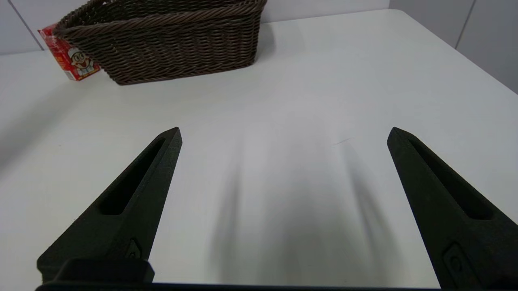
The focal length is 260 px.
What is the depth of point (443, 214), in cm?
8.6
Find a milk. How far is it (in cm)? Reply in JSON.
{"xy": [71, 60], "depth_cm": 42.8}
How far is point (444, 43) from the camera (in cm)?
40.2
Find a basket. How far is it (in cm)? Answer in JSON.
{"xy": [162, 45], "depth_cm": 36.2}
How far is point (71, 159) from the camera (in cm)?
29.3
